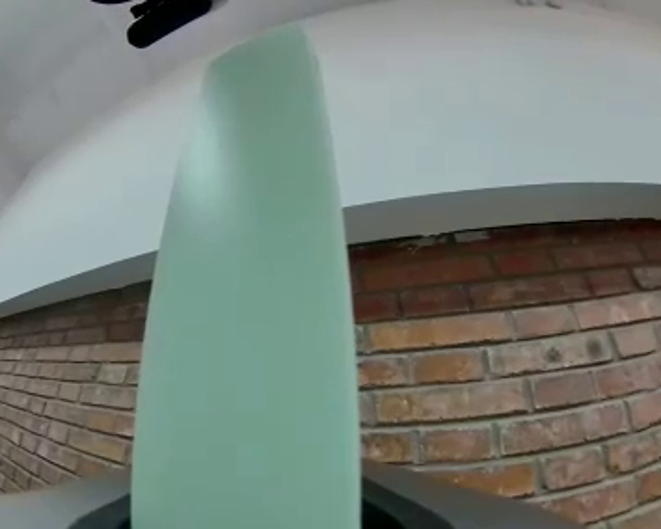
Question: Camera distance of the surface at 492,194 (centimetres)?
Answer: ~43.4 centimetres

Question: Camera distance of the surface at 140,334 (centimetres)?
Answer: ~55.6 centimetres

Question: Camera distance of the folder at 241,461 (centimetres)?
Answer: ~5.0 centimetres

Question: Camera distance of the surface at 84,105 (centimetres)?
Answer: ~147.9 centimetres

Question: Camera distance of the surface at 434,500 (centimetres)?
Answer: ~6.3 centimetres

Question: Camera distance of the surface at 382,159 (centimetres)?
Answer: ~48.4 centimetres

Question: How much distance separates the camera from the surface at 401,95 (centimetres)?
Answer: ~58.8 centimetres

